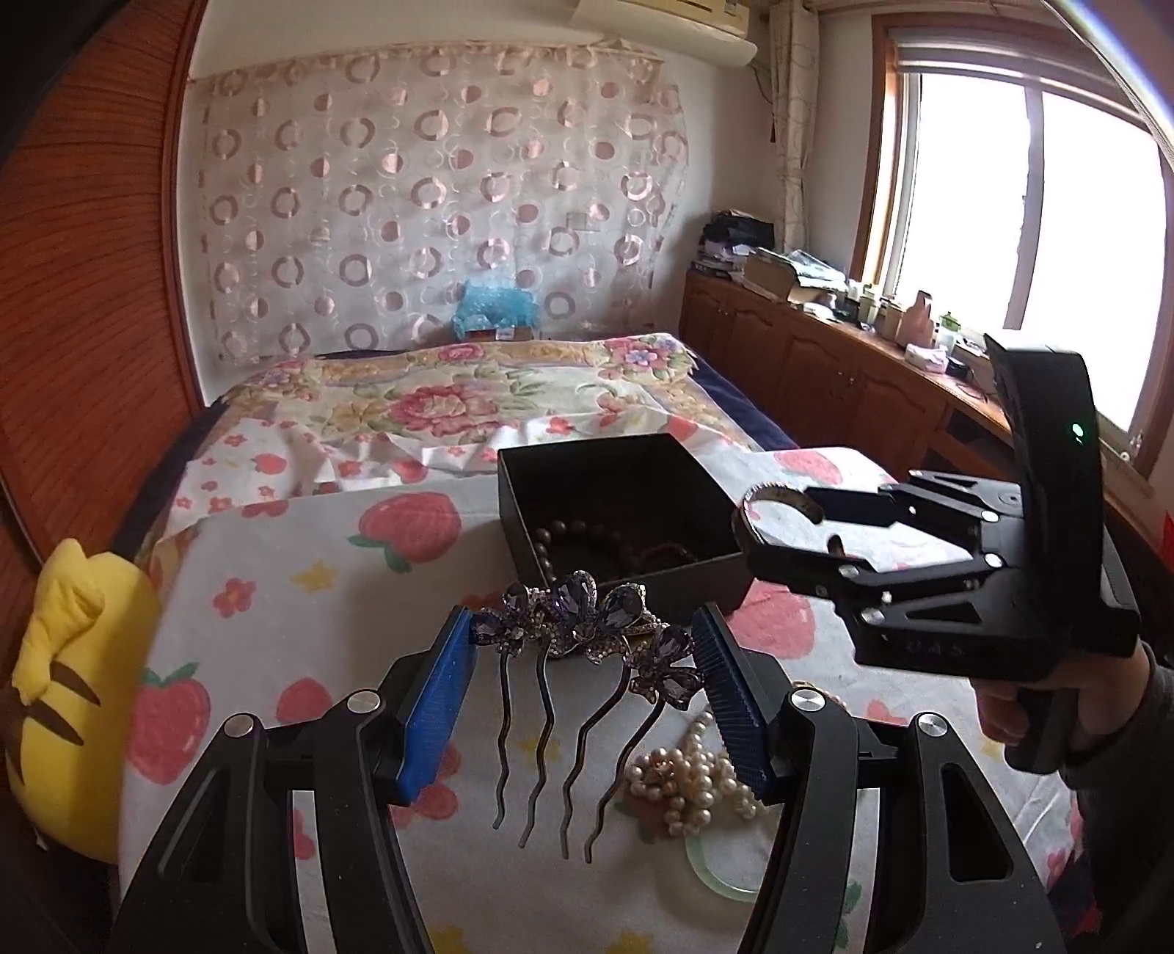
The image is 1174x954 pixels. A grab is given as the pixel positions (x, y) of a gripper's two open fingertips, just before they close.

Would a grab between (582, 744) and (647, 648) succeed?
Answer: No

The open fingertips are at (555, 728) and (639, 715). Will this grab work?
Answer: Yes

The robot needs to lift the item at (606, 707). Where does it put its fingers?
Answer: [[550, 803], [621, 694]]

